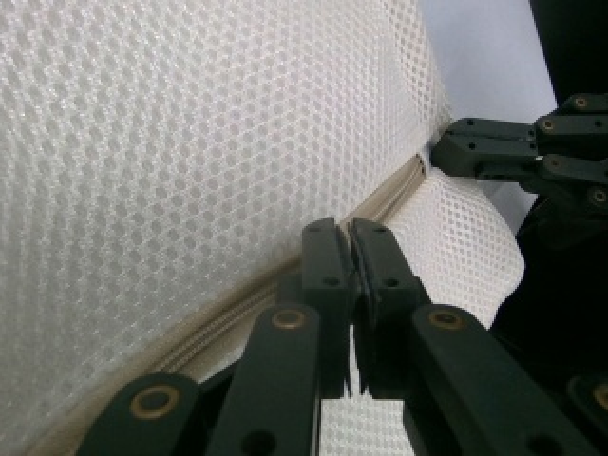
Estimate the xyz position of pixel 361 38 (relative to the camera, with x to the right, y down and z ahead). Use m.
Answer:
(0.023, -0.075, 0.163)

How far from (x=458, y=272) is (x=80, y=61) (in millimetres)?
160

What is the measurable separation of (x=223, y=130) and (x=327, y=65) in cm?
5.4

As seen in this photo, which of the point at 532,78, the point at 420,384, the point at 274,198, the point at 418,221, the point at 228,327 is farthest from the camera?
the point at 532,78

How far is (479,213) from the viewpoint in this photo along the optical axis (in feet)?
0.644

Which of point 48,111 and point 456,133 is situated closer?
point 48,111

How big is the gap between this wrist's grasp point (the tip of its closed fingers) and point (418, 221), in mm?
73

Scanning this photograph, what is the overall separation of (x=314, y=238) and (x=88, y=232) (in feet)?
0.164

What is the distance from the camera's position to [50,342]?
8.5cm

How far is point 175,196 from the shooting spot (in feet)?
0.342

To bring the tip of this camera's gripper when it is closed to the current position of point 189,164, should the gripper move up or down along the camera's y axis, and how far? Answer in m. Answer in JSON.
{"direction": "up", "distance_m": 0.024}

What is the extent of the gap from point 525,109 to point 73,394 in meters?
0.338

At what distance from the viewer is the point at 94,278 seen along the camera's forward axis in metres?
0.091

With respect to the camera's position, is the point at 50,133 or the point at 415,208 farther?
the point at 415,208

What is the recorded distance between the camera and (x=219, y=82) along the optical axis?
0.115m

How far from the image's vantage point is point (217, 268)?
0.353ft

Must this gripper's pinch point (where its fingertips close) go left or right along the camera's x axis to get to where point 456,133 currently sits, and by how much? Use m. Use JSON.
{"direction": "right", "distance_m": 0.058}

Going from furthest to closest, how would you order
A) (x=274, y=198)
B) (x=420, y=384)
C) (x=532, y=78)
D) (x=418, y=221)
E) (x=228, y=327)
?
(x=532, y=78)
(x=418, y=221)
(x=274, y=198)
(x=228, y=327)
(x=420, y=384)

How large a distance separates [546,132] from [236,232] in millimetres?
153

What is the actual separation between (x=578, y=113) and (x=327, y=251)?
0.170m

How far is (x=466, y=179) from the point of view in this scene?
20.0 centimetres

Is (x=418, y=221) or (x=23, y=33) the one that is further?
(x=418, y=221)

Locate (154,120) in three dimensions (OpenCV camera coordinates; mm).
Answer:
(-37, -27, 102)

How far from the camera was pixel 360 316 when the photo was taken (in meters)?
0.085

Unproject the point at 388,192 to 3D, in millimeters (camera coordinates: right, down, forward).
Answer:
(34, -14, 164)

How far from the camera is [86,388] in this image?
0.080 meters

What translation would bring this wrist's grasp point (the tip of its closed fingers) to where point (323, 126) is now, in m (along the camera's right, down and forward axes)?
(-0.003, -0.042, 0.026)
